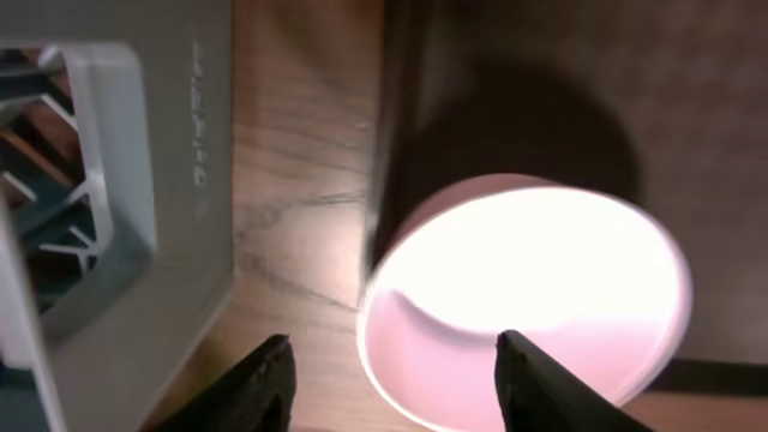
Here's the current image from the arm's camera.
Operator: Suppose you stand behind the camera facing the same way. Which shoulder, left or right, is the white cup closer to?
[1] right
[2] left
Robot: [1] right
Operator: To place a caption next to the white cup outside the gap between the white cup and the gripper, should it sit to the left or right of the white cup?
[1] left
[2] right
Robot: [2] right
